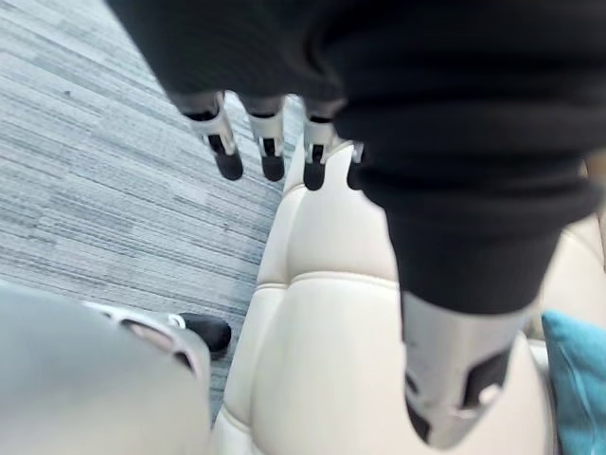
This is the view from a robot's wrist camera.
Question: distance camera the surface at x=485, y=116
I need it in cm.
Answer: approx. 4.2 centimetres

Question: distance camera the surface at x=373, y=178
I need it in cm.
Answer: approx. 6.0 centimetres

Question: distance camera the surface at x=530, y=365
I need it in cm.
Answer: approx. 35.4 centimetres

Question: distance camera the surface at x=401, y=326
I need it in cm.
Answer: approx. 7.7 centimetres

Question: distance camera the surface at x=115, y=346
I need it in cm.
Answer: approx. 20.4 centimetres

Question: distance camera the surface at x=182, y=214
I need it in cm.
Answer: approx. 60.3 centimetres

